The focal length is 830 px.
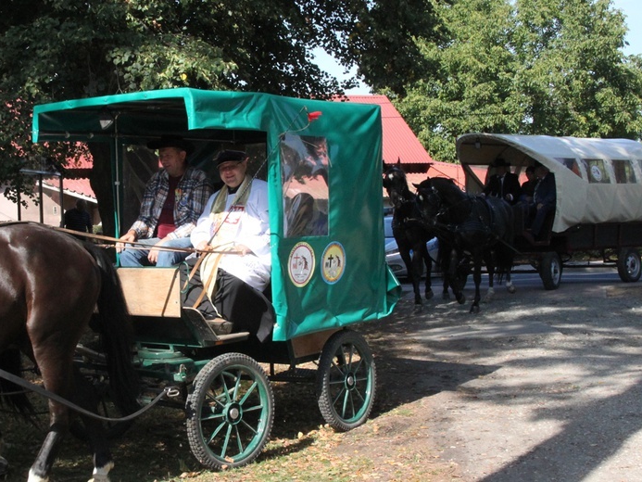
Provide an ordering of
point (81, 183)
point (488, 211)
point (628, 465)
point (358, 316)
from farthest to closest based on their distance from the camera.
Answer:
point (81, 183) > point (488, 211) > point (358, 316) > point (628, 465)

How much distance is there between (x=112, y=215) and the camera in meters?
11.1

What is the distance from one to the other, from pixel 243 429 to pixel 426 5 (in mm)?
7952

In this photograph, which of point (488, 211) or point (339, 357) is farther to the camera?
point (488, 211)

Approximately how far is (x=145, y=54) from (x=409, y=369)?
176 inches

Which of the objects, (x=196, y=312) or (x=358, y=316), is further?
(x=358, y=316)

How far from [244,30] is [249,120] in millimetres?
4993

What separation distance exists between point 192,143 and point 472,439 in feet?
12.0

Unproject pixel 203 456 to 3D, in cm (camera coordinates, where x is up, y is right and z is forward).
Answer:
(-146, -80, 565)

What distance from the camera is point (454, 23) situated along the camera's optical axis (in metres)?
36.2

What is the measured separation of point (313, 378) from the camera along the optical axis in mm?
7004

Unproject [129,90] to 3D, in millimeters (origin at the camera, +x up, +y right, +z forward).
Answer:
(1714, -2183, 9473)

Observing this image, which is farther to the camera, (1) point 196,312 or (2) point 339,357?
(2) point 339,357

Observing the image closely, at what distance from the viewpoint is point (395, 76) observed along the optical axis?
1264 cm

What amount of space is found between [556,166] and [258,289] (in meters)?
10.1

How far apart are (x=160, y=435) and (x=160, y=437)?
0.08 metres

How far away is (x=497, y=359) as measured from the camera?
9597 millimetres

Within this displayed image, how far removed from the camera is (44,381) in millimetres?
5200

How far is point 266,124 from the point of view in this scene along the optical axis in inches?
237

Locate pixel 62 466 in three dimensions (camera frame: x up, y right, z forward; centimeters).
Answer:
(-164, -188, 604)

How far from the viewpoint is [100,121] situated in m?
6.91

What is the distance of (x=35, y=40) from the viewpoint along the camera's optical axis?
29.9 feet

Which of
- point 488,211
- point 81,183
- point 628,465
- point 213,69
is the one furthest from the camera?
point 81,183
